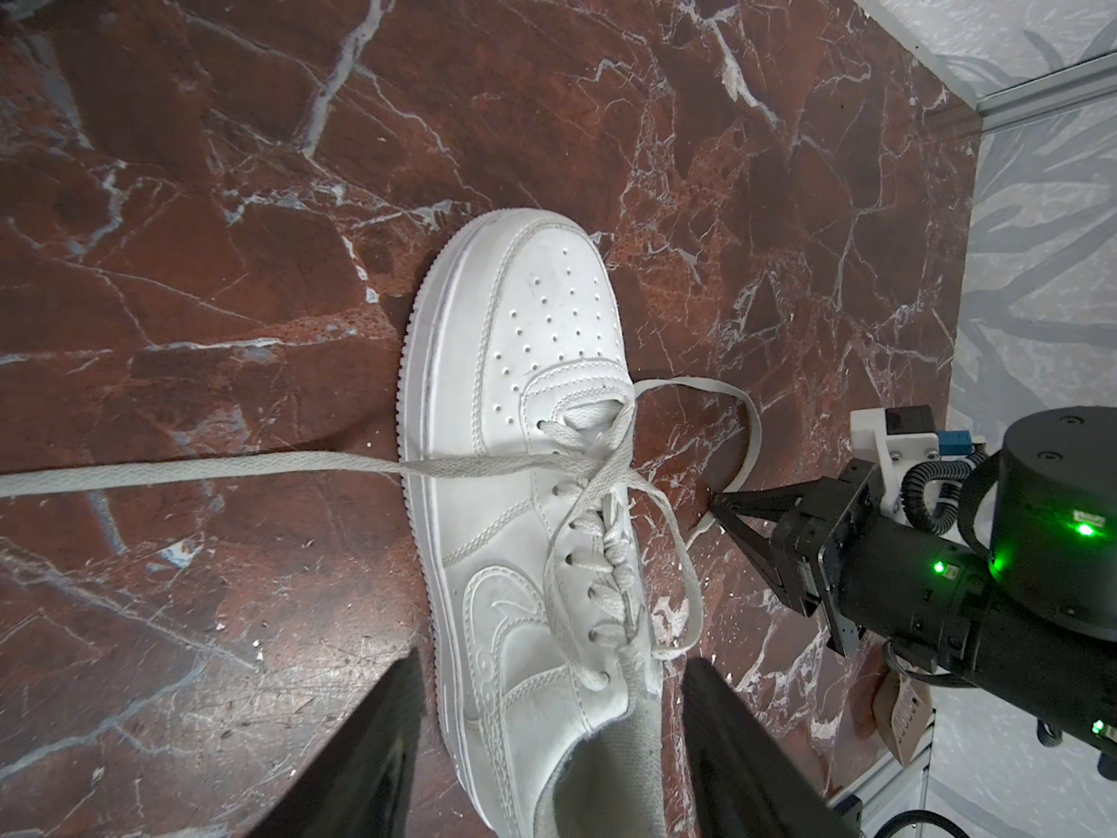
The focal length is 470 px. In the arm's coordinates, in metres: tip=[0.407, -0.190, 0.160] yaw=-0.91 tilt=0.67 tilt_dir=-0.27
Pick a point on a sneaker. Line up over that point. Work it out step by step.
Sneaker: pixel (519, 394)
Spot straight below the gripper: (373, 511)
Gap right in the picture ≈ 0.045 m
Gap up in the picture ≈ 0.051 m
Picture right, in the arm's axes = (cos(yaw), sin(yaw)) = (cos(-0.91), sin(-0.91)) = (0.614, -0.790)
Picture up, in the arm's axes = (-sin(yaw), cos(yaw)) = (0.790, 0.614)
Move = gap right × picture right + gap up × picture up = 0.045 × (0.614, -0.790) + 0.051 × (0.790, 0.614) = (0.068, -0.004) m
New position = tip + move = (0.407, -0.190) + (0.068, -0.004) = (0.475, -0.194) m
Distance to move = √(0.068² + (-0.004)²) = 0.068 m
Already lined up (within 0.02 m)? 0.068 ≥ 0.02, so no
